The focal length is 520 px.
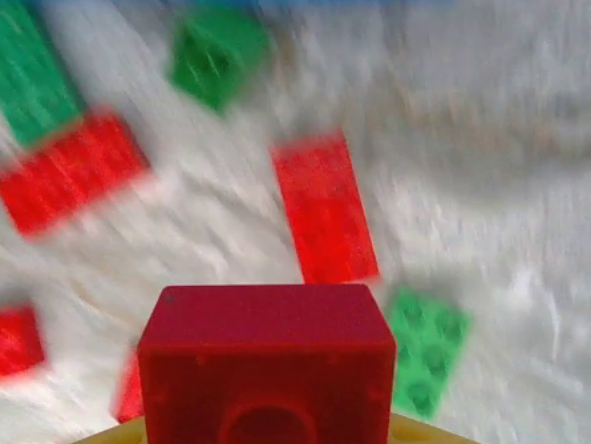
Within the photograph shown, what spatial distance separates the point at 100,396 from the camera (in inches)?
9.37

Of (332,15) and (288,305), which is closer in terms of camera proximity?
(288,305)

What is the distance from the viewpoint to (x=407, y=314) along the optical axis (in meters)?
0.216

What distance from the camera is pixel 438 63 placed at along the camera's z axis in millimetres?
235

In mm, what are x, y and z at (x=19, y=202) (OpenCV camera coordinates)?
(-122, -9, 221)

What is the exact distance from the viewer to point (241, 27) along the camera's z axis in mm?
220

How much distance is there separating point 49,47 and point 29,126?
0.038m

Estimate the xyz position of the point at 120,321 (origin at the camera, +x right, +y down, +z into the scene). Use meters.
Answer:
(-0.083, 0.047, 0.238)

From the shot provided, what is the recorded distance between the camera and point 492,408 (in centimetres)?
23.3

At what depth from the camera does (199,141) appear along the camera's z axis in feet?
0.781

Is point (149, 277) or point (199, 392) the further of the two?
point (149, 277)

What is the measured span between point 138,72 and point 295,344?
210 mm

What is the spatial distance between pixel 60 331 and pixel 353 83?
0.179 meters

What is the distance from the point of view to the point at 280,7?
0.778ft

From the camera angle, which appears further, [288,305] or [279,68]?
[279,68]

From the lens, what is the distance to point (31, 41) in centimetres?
22.1

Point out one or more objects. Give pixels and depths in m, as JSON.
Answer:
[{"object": "dark red brick", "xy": [266, 376], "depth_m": 0.061}]

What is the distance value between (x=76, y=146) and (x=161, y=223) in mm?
50
